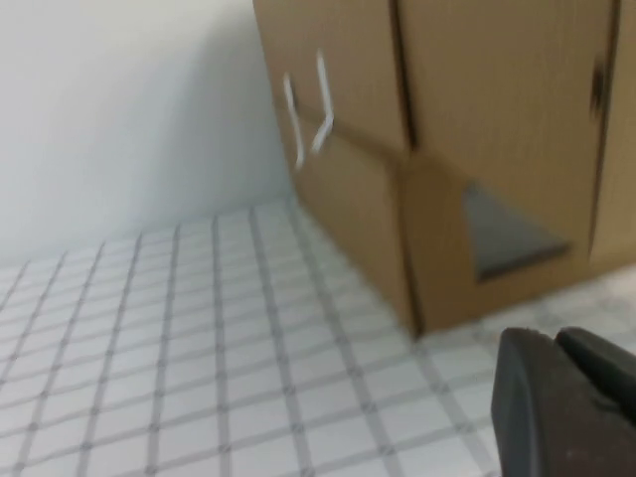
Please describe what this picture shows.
The picture shows a large brown cabinet-like object with pale handles standing on a white tiled surface in front of a plain pale wall, with part of a dark gripper visible at the lower right.
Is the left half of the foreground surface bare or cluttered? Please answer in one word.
Bare
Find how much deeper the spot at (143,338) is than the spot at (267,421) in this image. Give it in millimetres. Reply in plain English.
137 mm more distance.
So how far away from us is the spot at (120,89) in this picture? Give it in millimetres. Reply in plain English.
Approximately 725 mm.
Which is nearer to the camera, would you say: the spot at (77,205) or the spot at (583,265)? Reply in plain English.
Closer: the spot at (583,265)
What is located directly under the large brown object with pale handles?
A white tiled surface.
